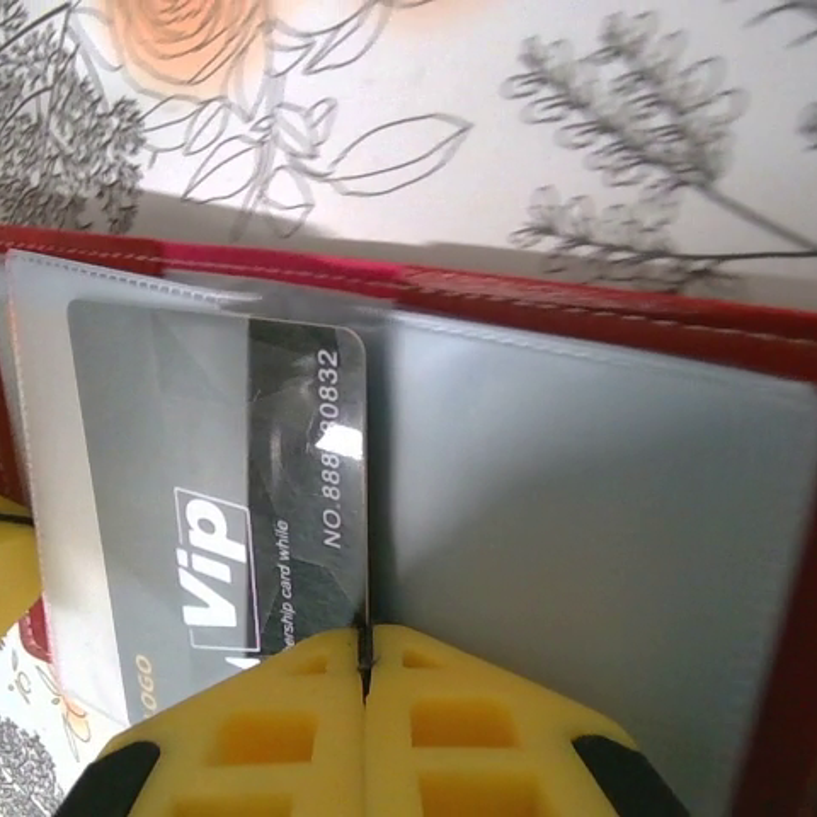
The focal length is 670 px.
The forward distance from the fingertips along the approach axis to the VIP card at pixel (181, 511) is 1.8 cm.
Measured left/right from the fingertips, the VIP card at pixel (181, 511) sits 2.8 cm left.
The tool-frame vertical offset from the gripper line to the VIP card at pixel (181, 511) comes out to 1.3 cm up.
